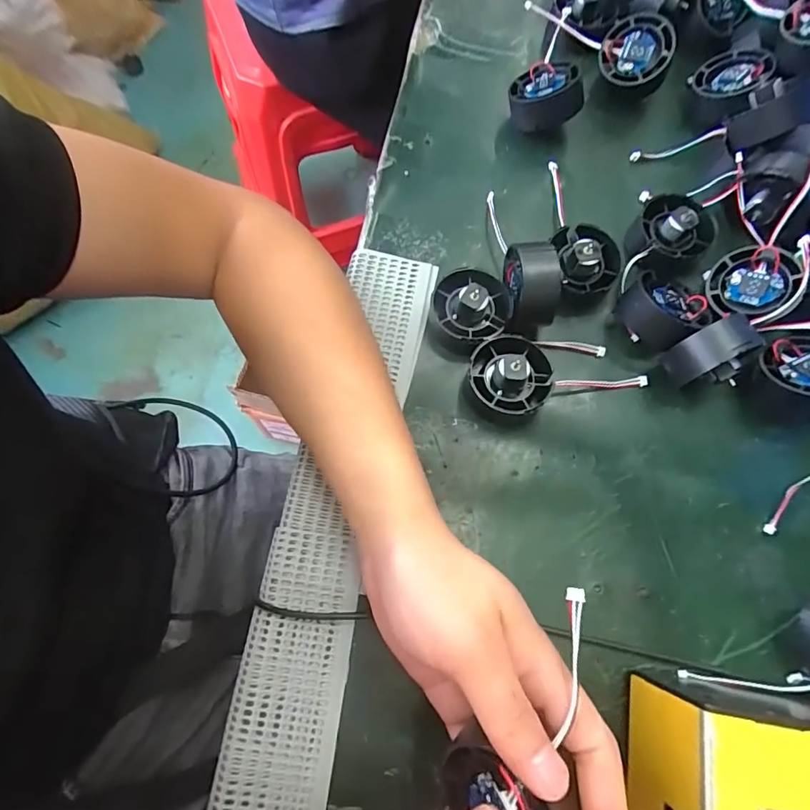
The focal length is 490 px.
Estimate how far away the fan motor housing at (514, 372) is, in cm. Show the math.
Opposite edges: (466, 376), (552, 376)
Physical size ≈ 5.5 cm
Size in the image = 552 - 466 = 86 px
Distance from the camera = focal length × physical size / size in the image = 490 × 5.5 / 86 = 31.3 cm
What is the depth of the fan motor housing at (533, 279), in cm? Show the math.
Opposite edges: (531, 242), (531, 326)
Physical size ≈ 5.6 cm
Size in the image = 326 - 242 = 84 px
Distance from the camera = focal length × physical size / size in the image = 490 × 5.6 / 84 = 32.7 cm
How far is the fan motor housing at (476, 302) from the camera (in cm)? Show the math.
Opposite edges: (431, 305), (510, 305)
Physical size ≈ 5.2 cm
Size in the image = 510 - 431 = 79 px
Distance from the camera = focal length × physical size / size in the image = 490 × 5.2 / 79 = 32.3 cm
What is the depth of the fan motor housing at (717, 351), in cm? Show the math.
Opposite edges: (669, 382), (754, 329)
Physical size ≈ 6.3 cm
Size in the image = √((754 - 669)² + (382 - 329)²) = 100 px
Distance from the camera = focal length × physical size / size in the image = 490 × 6.3 / 100 = 30.9 cm
